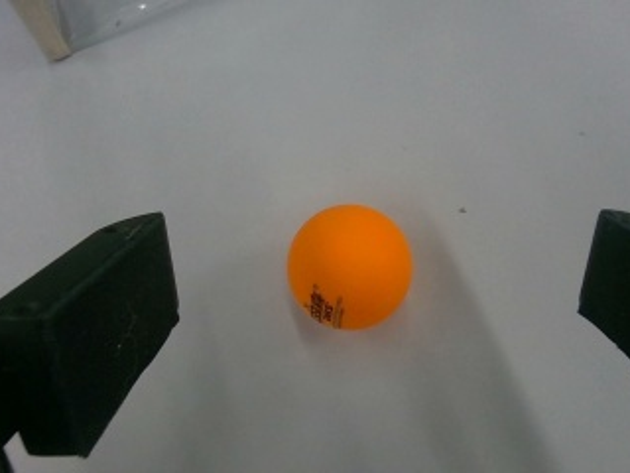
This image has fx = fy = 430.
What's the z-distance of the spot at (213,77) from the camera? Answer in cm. About 19.4 cm from the camera.
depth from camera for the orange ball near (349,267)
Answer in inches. I'd say 4.8 in.
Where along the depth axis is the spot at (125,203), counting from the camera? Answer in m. Depth: 0.180 m.
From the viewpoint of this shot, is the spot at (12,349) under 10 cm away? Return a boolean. true
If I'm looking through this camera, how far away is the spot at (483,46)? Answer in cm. About 18.2 cm.
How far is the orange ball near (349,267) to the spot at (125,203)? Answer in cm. approx 10.7 cm
